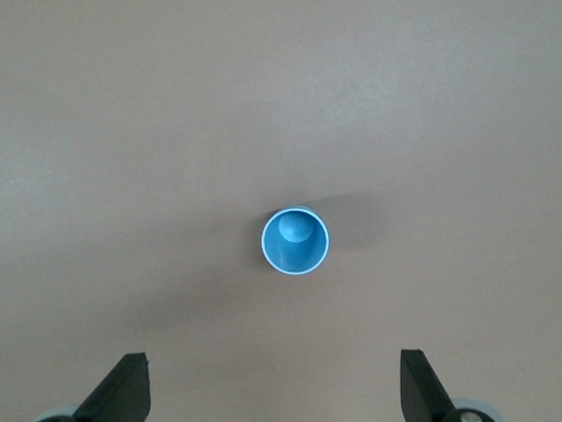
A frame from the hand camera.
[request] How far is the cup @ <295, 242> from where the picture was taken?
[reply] 59.0 cm
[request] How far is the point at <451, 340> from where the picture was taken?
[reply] 60.2 cm
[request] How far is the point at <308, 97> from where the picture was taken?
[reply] 56.4 cm
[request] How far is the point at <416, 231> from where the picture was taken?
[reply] 58.1 cm
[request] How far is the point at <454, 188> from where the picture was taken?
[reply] 56.8 cm
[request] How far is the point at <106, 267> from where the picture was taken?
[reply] 61.9 cm
